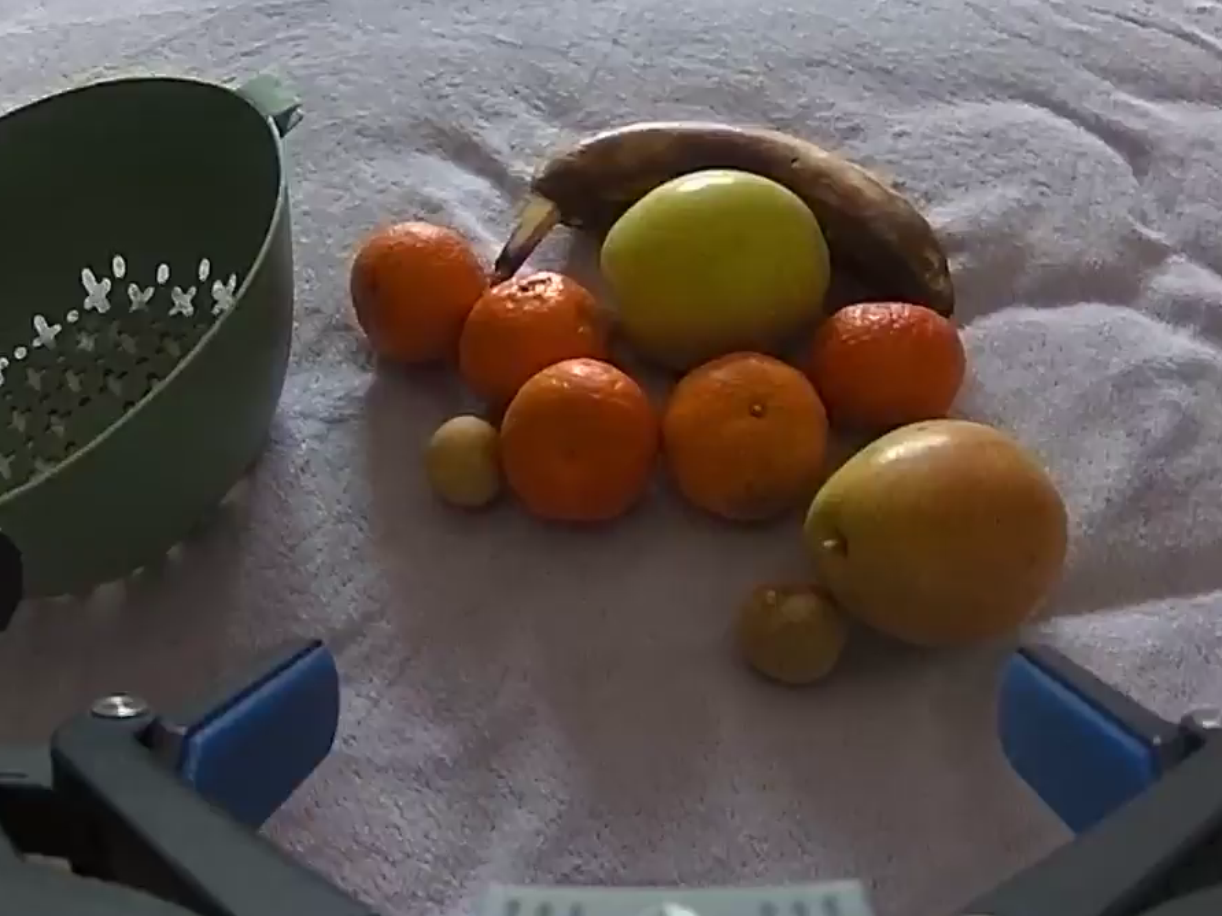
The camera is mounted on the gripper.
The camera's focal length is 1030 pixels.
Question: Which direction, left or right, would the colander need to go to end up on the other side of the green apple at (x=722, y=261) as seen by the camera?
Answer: Right.

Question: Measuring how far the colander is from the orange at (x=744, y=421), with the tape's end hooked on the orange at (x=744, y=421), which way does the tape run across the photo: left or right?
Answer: Left.

